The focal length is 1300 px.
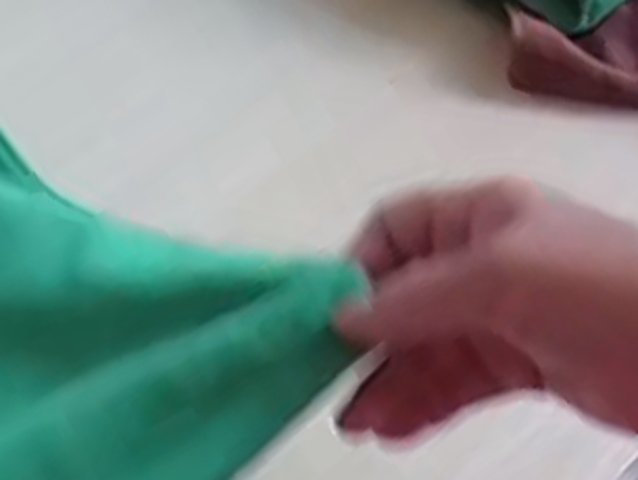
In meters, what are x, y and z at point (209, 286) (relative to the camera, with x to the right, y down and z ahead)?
(-0.034, 0.015, 0.412)

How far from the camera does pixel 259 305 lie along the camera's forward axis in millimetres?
398

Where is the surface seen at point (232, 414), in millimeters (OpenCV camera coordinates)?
(-25, 50, 382)

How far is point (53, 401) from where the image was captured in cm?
39.9

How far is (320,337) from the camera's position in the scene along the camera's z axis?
15.28 inches

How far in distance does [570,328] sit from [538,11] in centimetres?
31.4

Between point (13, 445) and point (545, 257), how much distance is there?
6.54 inches

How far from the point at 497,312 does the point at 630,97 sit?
0.919 ft

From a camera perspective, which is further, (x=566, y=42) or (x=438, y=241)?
(x=566, y=42)

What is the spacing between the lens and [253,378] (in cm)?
38.5

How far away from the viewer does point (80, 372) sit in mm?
406

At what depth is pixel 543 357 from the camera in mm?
363

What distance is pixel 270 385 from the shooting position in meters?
0.385

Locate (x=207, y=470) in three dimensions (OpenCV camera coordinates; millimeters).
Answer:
(-32, 65, 375)

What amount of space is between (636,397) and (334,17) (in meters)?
0.357

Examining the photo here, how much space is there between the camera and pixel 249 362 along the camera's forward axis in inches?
15.24

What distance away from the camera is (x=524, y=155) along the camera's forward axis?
61.9 centimetres

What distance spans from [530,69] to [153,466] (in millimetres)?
321

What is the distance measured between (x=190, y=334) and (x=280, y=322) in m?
0.029
